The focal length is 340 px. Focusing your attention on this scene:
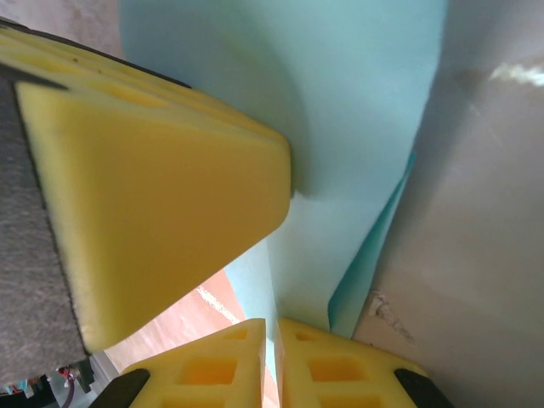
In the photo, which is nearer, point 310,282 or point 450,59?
point 450,59

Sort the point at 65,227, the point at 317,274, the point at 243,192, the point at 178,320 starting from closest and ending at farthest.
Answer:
the point at 65,227 < the point at 243,192 < the point at 317,274 < the point at 178,320

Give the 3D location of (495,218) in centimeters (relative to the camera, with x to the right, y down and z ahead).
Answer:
(3.3, 0.2, 4.9)

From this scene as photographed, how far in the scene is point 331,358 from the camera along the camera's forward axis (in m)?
0.07

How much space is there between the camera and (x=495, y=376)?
0.183 ft

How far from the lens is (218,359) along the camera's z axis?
0.229ft

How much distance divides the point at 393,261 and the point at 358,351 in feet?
0.07

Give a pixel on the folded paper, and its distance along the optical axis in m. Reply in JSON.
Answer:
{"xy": [365, 110], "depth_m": 0.059}

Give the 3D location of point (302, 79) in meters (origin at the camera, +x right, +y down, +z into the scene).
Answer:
(0.006, -0.025, 0.066)

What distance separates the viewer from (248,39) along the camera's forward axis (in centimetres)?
7.3

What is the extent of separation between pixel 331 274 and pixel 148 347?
0.495ft

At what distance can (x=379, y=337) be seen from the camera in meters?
0.07

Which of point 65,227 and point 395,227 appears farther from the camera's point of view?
point 395,227

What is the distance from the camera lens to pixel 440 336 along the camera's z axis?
0.199 ft

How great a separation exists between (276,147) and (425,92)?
27 mm

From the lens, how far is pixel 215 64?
82mm

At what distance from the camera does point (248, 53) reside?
2.91 inches

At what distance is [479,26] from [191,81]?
6.9 cm
